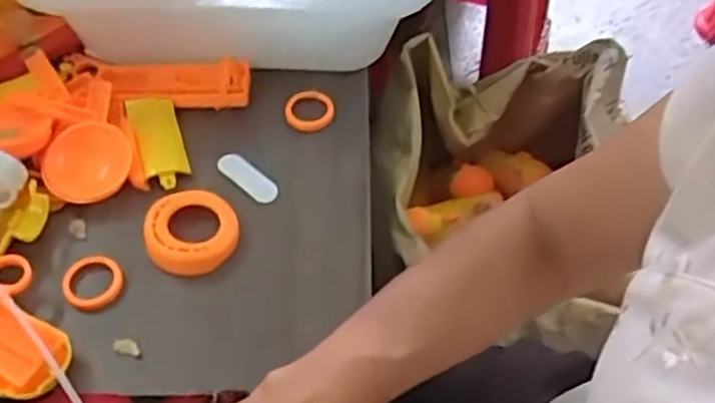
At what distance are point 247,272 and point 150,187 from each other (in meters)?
0.09

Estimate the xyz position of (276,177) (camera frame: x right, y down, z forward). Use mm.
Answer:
(-56, -16, 507)

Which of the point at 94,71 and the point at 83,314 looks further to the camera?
the point at 94,71

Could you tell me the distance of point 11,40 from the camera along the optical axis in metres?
0.54

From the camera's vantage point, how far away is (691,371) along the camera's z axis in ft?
0.89

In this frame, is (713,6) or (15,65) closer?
(15,65)

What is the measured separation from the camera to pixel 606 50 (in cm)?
91.1

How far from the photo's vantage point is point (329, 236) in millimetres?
493

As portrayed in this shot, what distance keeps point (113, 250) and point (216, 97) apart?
13.1 cm

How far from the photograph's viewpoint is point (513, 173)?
1.02m

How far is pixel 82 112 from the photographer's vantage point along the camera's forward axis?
0.51 meters

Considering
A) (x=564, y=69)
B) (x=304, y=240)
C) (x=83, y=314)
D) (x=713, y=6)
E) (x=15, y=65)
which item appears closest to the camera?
(x=83, y=314)

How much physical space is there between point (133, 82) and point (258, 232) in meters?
0.15

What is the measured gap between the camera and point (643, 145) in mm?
383

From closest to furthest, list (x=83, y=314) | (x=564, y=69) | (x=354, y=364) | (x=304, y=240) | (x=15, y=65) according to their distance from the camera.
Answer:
(x=354, y=364) < (x=83, y=314) < (x=304, y=240) < (x=15, y=65) < (x=564, y=69)

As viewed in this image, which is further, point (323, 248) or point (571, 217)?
point (323, 248)

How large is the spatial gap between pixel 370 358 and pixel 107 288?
0.17 metres

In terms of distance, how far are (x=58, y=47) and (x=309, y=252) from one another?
0.809ft

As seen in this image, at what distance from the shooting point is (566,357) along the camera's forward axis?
1.741ft

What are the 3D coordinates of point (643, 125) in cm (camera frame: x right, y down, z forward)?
(14.9, -4.0, 38.4)

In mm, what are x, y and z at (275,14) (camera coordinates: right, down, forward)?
(-54, -123, 483)

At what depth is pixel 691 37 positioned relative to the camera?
176.0 cm

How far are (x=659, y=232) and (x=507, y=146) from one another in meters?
0.76
